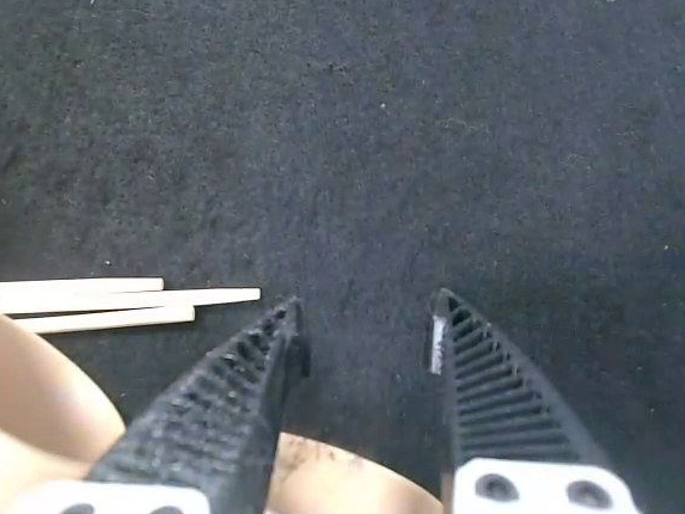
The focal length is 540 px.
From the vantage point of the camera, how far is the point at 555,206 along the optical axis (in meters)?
0.20

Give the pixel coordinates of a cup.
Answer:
(22, 424)

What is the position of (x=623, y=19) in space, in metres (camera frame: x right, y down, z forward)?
(0.114, -0.096, 0.217)

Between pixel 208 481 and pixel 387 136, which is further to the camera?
pixel 387 136

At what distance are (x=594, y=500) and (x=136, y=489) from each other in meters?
0.07

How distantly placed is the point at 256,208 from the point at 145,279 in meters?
0.05

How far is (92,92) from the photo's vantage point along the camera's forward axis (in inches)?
8.71

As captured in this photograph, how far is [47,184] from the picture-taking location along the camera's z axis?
21.3 centimetres

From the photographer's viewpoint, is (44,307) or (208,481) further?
(44,307)

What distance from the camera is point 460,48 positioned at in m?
0.22

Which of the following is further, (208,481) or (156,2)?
(156,2)

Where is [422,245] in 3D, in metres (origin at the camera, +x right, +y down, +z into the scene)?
(0.030, -0.004, 0.202)

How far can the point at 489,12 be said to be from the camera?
22.1 centimetres

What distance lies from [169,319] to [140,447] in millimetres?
114

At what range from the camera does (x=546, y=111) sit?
21.1cm

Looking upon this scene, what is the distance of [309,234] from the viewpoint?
0.672 ft

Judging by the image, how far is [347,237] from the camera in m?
0.20

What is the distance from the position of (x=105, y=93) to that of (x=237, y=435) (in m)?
0.18
